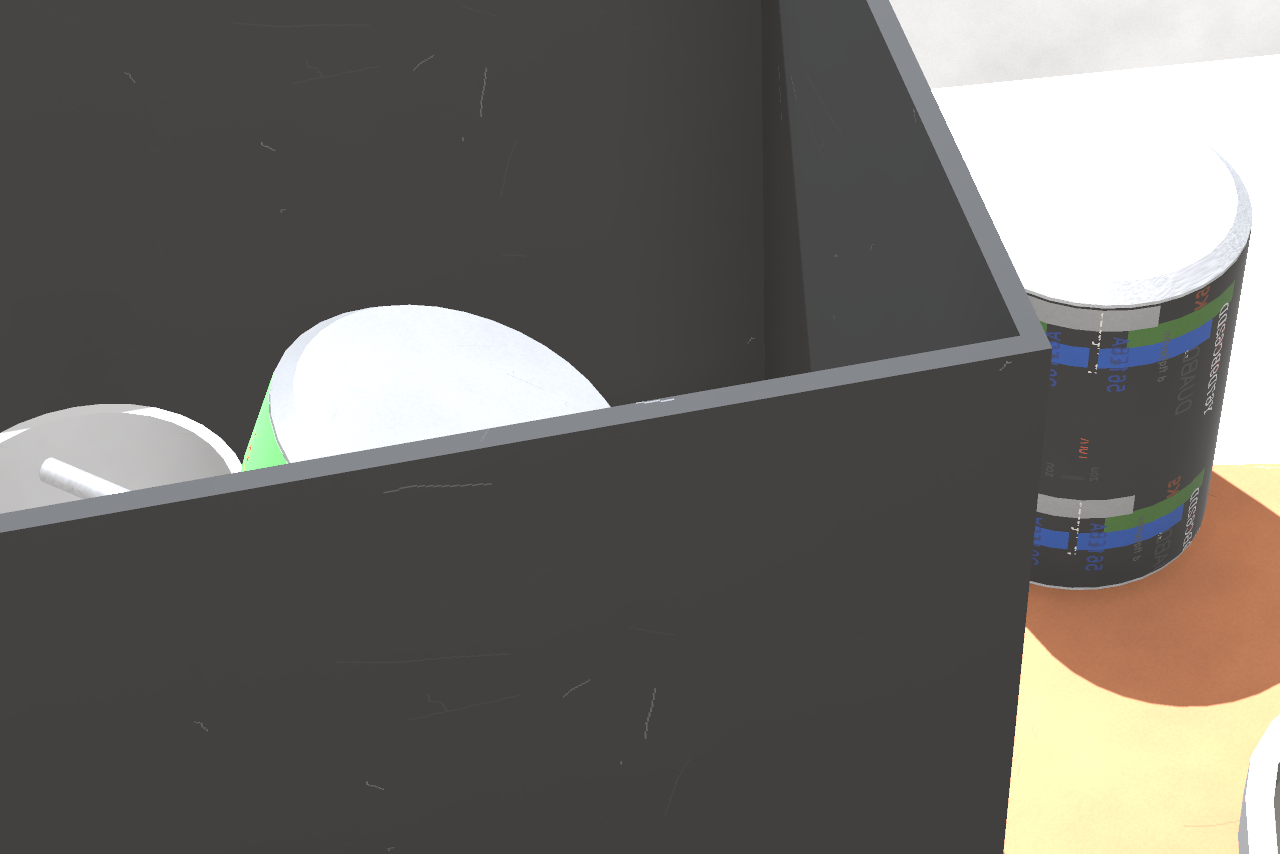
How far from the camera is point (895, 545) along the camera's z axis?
47.0cm

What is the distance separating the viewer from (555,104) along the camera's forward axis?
633mm

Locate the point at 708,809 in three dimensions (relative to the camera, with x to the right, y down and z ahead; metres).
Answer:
(0.014, 0.076, 0.514)

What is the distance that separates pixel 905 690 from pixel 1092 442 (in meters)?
0.168

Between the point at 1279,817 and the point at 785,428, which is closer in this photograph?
the point at 785,428

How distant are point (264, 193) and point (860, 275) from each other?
15.7 cm

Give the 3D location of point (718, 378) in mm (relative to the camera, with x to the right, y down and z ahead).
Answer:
(21, -13, 709)

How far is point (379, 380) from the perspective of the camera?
22.36 inches

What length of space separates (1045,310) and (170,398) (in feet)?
0.739

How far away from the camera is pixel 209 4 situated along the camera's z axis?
1.945 feet

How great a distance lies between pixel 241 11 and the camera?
59.6 centimetres

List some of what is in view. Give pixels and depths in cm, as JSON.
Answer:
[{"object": "can", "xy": [1121, 327], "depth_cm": 62.2}]

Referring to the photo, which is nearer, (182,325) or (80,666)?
(80,666)

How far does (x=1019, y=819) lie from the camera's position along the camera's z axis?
642 mm

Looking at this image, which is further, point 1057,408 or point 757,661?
point 1057,408

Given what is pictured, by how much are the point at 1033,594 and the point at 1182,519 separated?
0.044m

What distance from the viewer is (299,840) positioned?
494 mm

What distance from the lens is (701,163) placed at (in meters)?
0.655
